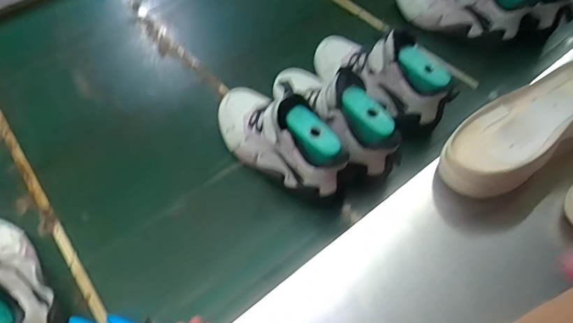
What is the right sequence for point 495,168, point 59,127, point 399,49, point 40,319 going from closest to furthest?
point 40,319, point 495,168, point 399,49, point 59,127

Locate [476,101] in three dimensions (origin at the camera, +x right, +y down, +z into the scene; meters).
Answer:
(0.305, -0.096, 0.667)

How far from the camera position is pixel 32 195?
1.904ft

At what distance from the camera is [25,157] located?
0.622 meters

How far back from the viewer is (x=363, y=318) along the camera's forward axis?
0.427 metres

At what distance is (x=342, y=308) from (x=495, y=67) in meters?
0.525

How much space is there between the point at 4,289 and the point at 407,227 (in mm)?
432

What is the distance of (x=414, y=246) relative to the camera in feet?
1.553

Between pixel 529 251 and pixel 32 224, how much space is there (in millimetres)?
620

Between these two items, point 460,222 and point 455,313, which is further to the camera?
point 460,222

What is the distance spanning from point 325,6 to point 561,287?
575 mm

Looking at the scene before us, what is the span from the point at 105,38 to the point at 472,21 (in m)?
0.632

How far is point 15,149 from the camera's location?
629 mm

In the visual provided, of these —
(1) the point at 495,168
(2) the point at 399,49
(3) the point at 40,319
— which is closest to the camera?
(3) the point at 40,319

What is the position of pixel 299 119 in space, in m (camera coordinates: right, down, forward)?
(0.015, -0.048, 0.484)

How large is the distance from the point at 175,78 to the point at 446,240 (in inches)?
19.41

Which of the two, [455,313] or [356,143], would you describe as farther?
[356,143]

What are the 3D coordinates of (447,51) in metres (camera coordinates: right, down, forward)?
(0.285, -0.194, 0.734)

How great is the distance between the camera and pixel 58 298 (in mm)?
494

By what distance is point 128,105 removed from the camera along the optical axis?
68.1 cm

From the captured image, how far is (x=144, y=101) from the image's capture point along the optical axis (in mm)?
686

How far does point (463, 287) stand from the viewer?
0.445 metres

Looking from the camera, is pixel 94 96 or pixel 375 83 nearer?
pixel 375 83
